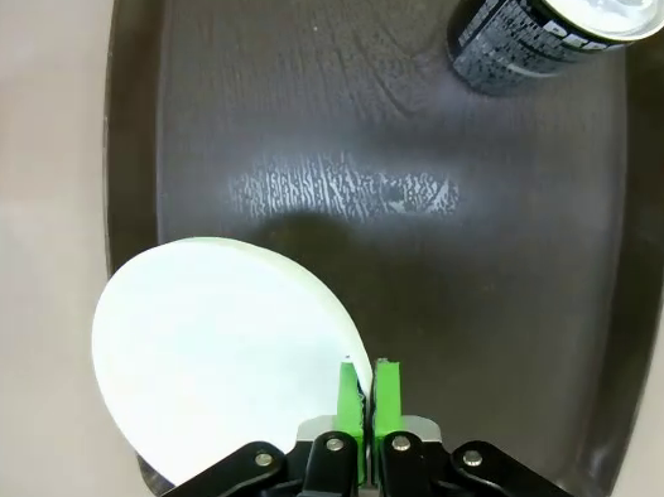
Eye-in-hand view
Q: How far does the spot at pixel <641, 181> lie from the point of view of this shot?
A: 7.5 inches
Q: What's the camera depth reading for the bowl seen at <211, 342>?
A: 6.3 inches
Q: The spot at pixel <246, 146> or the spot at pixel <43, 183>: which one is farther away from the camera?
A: the spot at pixel <43, 183>
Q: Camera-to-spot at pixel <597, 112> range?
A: 7.5 inches
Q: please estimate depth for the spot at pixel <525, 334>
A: 8.5 inches
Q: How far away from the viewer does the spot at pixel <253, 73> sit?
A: 8.6 inches
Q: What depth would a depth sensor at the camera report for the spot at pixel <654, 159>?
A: 7.3 inches
